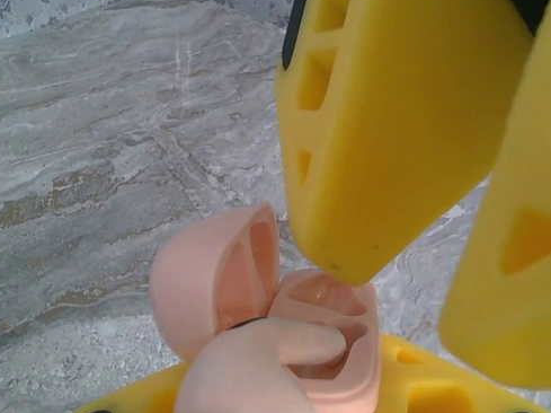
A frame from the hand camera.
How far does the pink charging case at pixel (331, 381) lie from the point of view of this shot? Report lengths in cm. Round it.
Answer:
6 cm.
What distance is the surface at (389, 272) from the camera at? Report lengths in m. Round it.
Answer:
0.35 m.
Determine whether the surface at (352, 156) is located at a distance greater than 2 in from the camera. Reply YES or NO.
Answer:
YES.
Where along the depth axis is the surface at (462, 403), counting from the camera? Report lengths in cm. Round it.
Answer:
7 cm.
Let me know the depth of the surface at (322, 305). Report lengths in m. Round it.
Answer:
0.09 m.
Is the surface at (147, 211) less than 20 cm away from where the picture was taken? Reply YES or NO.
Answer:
NO.
